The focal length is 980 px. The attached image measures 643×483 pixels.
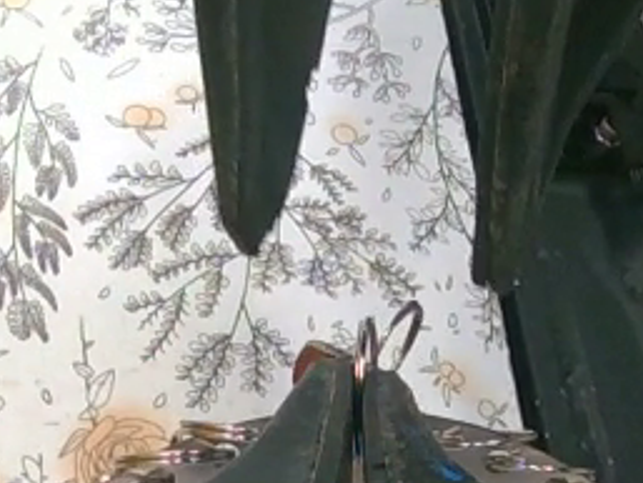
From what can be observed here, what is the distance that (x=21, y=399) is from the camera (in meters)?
0.261

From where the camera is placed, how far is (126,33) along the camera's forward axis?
0.345m

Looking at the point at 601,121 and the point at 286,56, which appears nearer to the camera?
the point at 286,56

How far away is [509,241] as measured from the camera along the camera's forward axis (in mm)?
126

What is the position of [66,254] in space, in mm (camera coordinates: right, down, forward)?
(-74, 4, 289)

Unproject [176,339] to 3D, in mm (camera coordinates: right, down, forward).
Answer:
(-41, 28, 280)

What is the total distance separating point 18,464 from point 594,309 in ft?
0.598

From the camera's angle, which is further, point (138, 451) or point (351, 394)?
point (138, 451)

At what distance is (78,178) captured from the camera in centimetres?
30.6

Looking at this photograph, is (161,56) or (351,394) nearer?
(351,394)

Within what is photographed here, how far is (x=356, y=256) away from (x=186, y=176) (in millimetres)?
60

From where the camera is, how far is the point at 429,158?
340mm

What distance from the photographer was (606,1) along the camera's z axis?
146 mm

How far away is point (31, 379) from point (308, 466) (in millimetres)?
182

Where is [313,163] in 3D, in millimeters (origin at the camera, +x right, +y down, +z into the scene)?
(-2, -26, 328)

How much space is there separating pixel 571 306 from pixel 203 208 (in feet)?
0.401

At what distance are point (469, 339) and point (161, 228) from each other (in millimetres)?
100

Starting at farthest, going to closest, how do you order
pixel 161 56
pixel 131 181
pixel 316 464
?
pixel 161 56 → pixel 131 181 → pixel 316 464

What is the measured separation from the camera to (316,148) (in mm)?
332

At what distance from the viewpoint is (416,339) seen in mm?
296

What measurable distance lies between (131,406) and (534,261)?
141 mm

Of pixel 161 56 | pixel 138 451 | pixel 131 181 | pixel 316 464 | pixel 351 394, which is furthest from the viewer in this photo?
pixel 161 56

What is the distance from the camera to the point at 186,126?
327 mm
